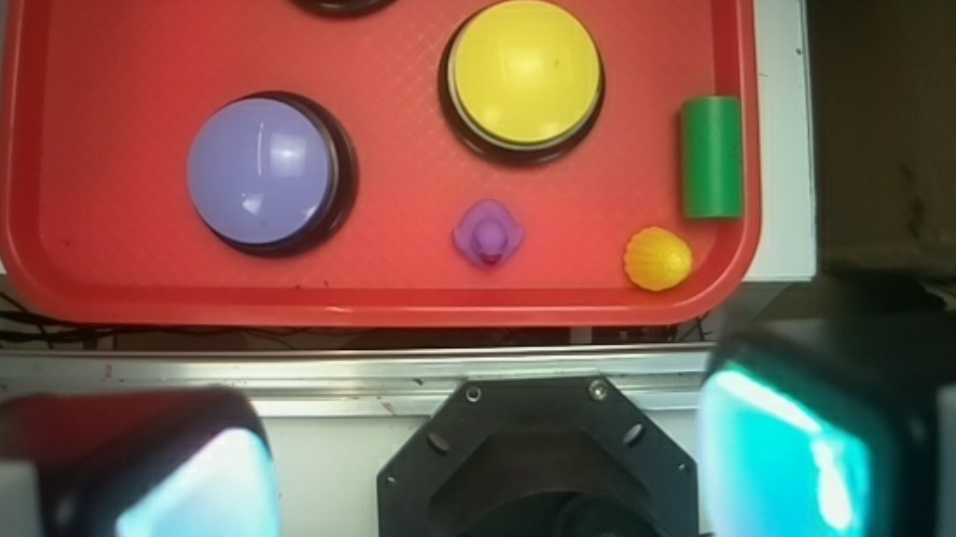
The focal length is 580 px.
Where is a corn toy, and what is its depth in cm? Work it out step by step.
Pixel: (658, 257)
Endpoints: (623, 259), (693, 259)
Size in the image = 693 - 623 = 70 px
Physical size ~ 3.6 cm
Distance from the camera = focal length * physical size / size in the image = 580 * 3.6 / 70 = 29.8 cm
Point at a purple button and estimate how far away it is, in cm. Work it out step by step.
Pixel: (260, 171)
Endpoints: (265, 96), (265, 251)
Size in the image = 251 - 96 = 155 px
Physical size ~ 7.6 cm
Distance from the camera = focal length * physical size / size in the image = 580 * 7.6 / 155 = 28.4 cm
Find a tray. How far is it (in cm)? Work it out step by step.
Pixel: (136, 286)
Endpoints: (4, 58), (754, 58)
Size in the image = 754 - 4 = 750 px
Physical size ~ 40.8 cm
Distance from the camera = focal length * physical size / size in the image = 580 * 40.8 / 750 = 31.6 cm
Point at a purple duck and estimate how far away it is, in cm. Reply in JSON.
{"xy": [487, 234], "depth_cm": 28.5}
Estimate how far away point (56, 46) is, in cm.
30.7
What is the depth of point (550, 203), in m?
0.309
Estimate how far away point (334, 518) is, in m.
0.291
